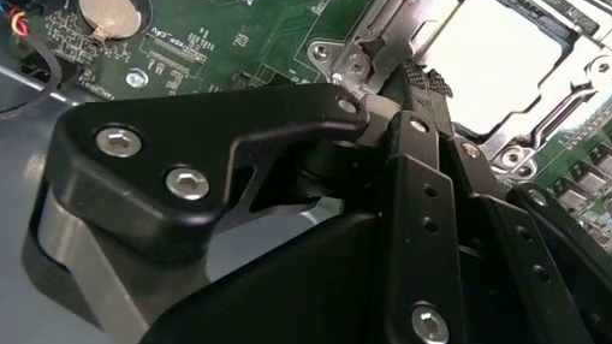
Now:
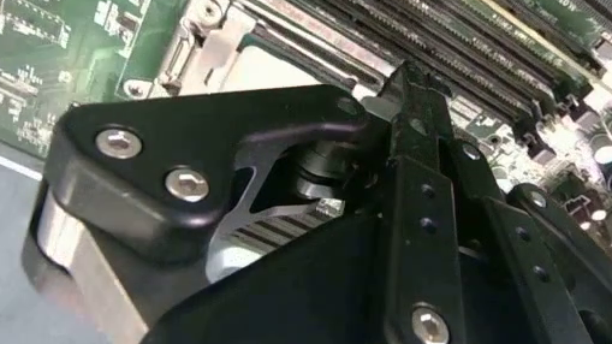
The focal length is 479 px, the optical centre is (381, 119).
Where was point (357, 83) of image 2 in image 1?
[580, 35]
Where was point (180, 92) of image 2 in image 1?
[379, 50]
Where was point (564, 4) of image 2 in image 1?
out of view
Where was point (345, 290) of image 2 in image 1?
on the gripper
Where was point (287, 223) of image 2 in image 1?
hidden
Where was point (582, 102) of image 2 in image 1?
out of view
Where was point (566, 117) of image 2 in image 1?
out of view
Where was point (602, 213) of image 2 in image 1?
out of view
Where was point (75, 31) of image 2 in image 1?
out of view
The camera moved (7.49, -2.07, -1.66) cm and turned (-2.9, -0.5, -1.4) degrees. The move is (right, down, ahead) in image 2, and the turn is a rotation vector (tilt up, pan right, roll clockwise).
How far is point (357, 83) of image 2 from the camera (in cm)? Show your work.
In image 1: (580, 35)
Lens distortion: small
Without the rotation = (580, 35) rotated by (2.9, 0.5, 1.4) degrees = (589, 14)
Parallax in x = 589 - 357 = 232 px
Pixels from centre = 589 - 381 = 208 px
Depth = (focal length * move right - pixels from centre * move ahead) / parallax = (479 * 7.49 - 208 * (-1.66)) / 232 = (3587.71 - (-345.28)) / 232 = 3932.99 / 232 = 17.0 cm
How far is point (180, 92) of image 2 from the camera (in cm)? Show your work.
In image 1: (379, 50)
Lens distortion: small
Without the rotation = (379, 50) rotated by (2.9, 0.5, 1.4) degrees = (385, 25)
Parallax in x = 385 - 180 = 205 px
Pixels from centre = 385 - 381 = 4 px
Depth = (focal length * move right - pixels from centre * move ahead) / parallax = (479 * 7.49 - 4 * (-1.66)) / 205 = (3587.71 - (-6.64)) / 205 = 3594.35 / 205 = 17.5 cm
